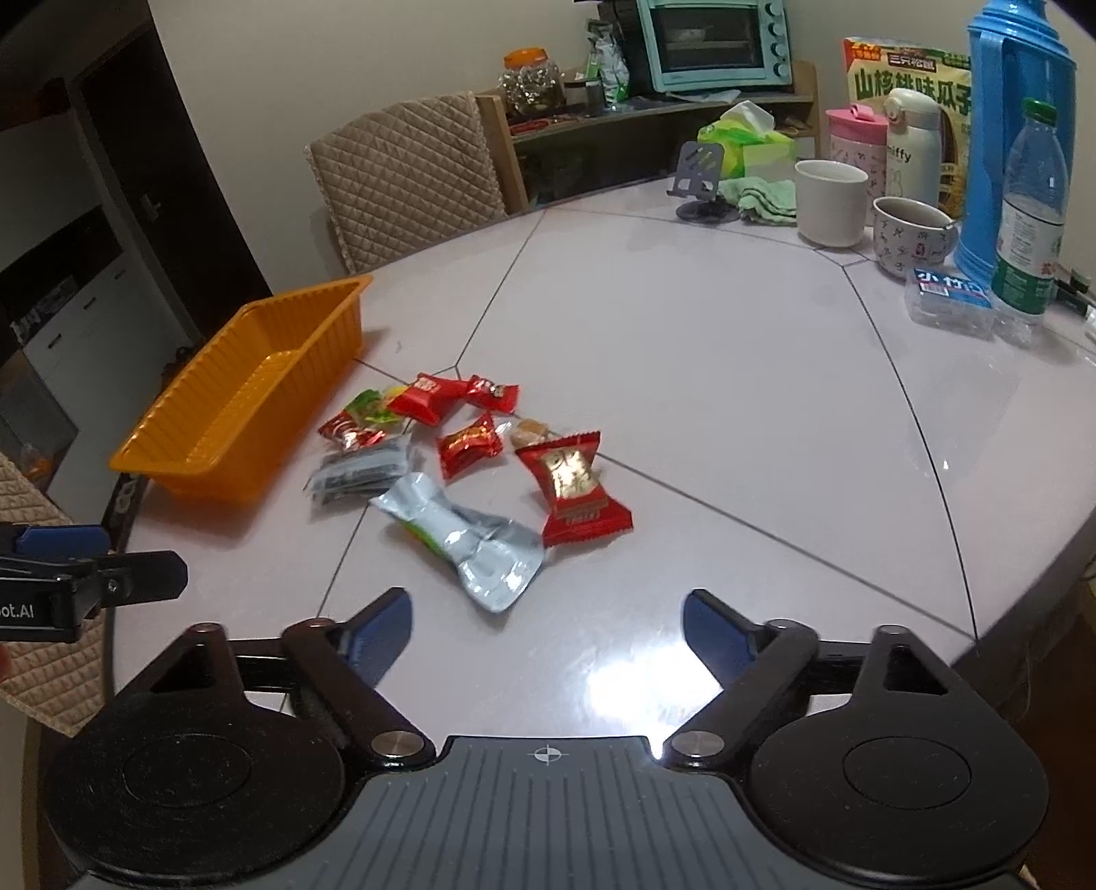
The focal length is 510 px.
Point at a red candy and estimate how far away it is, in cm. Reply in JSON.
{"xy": [583, 514], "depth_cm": 27.7}
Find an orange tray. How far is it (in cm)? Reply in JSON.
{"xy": [207, 424], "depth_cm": 47.8}
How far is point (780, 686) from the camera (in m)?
0.068
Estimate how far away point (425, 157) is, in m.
1.052
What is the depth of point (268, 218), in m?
1.207
